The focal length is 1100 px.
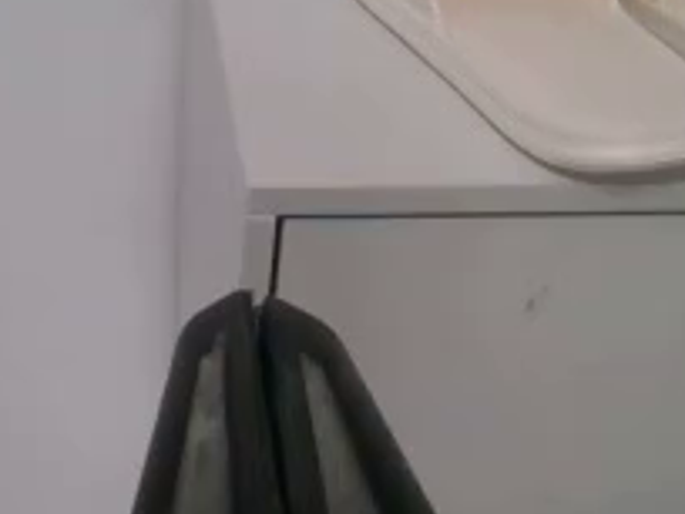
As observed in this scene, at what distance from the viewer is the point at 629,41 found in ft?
1.078

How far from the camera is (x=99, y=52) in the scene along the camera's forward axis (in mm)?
491

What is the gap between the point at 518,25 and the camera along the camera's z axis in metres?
0.333

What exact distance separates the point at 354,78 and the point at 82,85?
0.219 m

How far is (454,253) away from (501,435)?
0.074 m

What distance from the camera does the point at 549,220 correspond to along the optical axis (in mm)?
291

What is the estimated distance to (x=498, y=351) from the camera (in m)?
0.314

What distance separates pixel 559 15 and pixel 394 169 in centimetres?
9.2

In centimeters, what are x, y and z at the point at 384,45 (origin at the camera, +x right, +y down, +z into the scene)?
(1.0, -6.2, 34.0)

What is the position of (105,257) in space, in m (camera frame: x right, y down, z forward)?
(-0.123, -0.001, 0.549)

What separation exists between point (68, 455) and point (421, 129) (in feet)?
1.310

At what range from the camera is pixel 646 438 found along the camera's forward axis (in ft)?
1.148

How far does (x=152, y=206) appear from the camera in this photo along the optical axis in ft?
1.762

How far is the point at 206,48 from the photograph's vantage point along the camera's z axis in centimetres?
36.7

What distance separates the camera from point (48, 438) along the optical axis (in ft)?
2.002

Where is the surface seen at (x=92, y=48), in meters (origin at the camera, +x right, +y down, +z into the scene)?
(-0.114, -0.094, 0.490)

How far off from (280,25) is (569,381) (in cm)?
13.7
